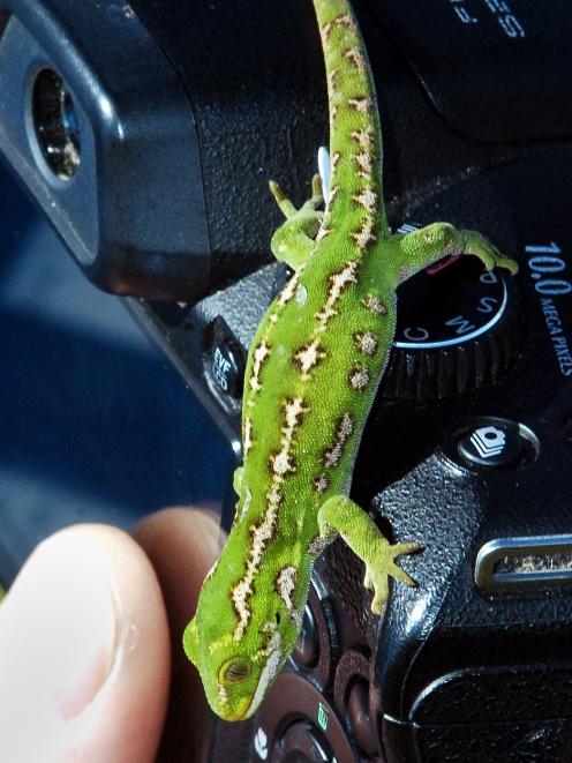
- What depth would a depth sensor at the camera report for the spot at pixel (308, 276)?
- 25.6 centimeters
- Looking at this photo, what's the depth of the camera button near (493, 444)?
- 22.6 centimeters
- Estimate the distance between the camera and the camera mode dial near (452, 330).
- 23.7 centimeters
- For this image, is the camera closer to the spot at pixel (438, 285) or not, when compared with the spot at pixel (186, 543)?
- yes
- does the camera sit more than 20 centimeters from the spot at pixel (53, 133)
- yes
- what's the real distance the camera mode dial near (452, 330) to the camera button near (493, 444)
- 1.8 centimeters
